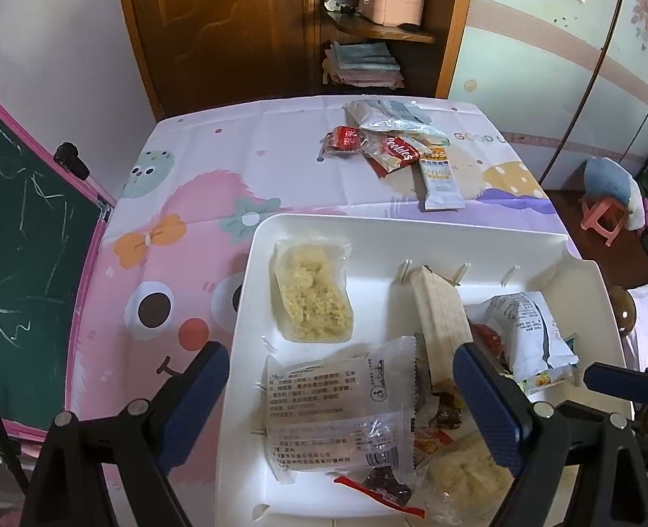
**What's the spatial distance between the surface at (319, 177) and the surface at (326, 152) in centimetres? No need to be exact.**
Best guess: 6 cm.

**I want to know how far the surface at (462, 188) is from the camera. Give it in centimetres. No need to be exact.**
37 cm from the camera.

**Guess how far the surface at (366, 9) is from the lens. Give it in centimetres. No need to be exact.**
Looks like 77 cm.

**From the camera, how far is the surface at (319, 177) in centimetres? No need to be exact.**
The depth is 38 cm.

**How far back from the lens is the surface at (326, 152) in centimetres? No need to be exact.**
41 cm or so.

